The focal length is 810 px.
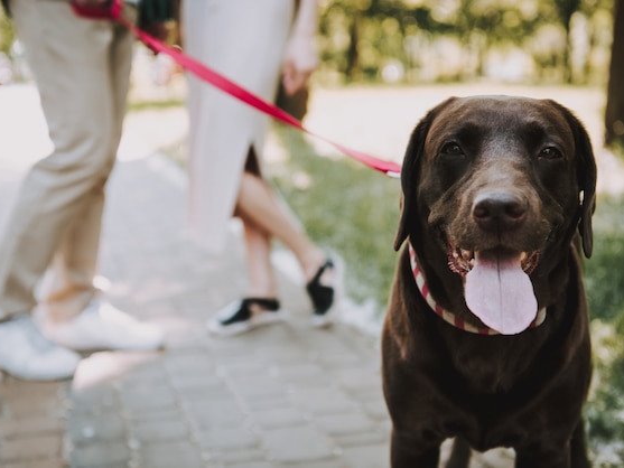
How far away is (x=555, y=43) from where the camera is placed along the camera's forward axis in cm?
4324

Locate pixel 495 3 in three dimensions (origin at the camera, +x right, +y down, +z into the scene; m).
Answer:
(9.01, -11.29, 39.43)

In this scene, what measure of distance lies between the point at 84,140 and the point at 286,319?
1614 mm

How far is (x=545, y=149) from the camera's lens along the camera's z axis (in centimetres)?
218

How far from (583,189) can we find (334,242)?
3.93 meters

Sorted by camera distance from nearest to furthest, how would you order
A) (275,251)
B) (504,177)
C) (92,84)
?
(504,177) < (92,84) < (275,251)

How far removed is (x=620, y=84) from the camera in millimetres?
10532

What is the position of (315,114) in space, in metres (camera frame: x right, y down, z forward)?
(0.07, -2.47, 16.69)

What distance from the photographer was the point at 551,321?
89.7 inches

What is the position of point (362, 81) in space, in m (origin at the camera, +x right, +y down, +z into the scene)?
(2.16, -6.56, 34.55)

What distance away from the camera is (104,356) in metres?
4.04

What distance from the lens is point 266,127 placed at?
4.31 m

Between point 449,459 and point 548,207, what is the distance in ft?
3.95

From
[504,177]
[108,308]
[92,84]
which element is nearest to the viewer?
[504,177]

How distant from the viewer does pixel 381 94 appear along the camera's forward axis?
71.9 feet

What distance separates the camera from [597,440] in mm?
3144

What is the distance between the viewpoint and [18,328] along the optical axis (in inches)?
145

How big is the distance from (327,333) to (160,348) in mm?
910

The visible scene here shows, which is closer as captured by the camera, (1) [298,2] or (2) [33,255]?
(2) [33,255]

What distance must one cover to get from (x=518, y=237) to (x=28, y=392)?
8.22ft

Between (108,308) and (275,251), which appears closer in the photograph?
(108,308)

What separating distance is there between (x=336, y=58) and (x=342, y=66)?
2.84 feet
